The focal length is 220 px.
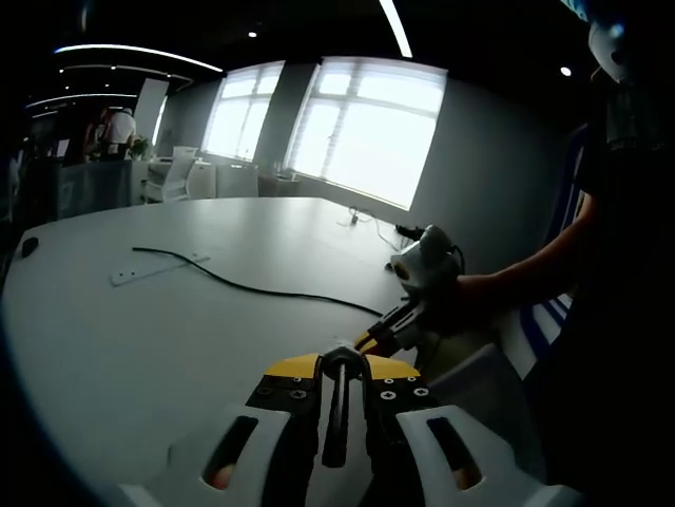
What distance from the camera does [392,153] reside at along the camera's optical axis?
91.17 inches

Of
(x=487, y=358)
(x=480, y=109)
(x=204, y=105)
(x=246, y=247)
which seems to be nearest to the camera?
(x=487, y=358)

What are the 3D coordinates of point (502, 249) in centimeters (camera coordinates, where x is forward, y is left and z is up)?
(190.4, -168.5, 7.2)

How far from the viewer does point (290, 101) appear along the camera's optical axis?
2675 mm

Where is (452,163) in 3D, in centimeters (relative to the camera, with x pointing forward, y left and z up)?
(197.3, -115.5, 97.0)

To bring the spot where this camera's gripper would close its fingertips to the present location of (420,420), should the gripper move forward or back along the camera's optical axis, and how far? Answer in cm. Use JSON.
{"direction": "back", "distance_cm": 6.2}

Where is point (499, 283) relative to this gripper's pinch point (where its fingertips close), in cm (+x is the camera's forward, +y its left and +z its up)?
(13.4, -21.2, 2.2)

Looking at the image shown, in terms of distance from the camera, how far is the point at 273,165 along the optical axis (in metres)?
2.916

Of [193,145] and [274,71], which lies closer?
[274,71]

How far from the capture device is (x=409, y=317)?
0.259 metres

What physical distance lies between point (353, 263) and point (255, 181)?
1.632 metres

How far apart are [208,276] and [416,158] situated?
7.784 feet

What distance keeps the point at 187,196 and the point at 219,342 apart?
2.777 metres

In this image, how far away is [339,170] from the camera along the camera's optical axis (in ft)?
8.690

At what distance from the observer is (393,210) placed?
237.8 centimetres

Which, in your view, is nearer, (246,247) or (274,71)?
(246,247)

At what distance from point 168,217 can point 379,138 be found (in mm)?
2350

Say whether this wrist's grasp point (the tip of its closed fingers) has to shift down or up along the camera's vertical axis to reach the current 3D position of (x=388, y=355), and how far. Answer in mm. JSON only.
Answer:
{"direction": "down", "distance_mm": 61}

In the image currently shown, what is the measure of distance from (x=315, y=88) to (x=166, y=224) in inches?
117.41

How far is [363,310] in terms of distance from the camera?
1.825 feet

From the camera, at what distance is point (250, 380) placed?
0.275 meters

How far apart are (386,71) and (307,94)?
1.175 metres

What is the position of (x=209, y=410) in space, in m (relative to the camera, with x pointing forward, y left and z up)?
(0.202, 0.173, -0.200)

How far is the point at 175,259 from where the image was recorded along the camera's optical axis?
18.76 inches

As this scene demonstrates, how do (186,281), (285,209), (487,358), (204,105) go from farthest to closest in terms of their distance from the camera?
(204,105) > (285,209) > (186,281) > (487,358)

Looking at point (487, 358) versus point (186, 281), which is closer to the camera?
point (487, 358)

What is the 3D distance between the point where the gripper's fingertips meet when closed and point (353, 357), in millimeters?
4
